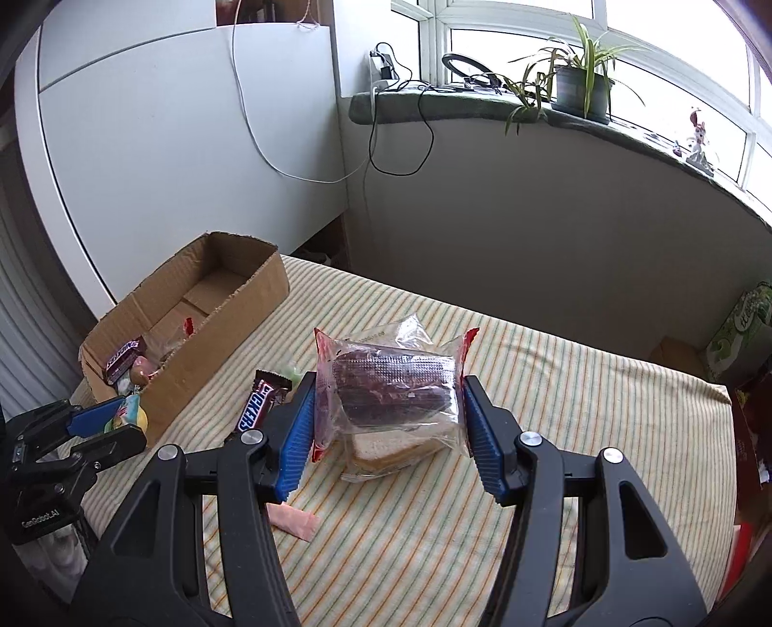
I'm curious how long the dark snack at [384, 386] is.
I'd say 4.2cm.

Which one is closer to the lens, the brown cardboard box at [226, 281] or the dark snack at [384, 386], in this image?
Looks like the dark snack.

Using depth, how far is the brown cardboard box at [226, 281] from the dark snack at [384, 386]?
The distance is about 34.9cm.

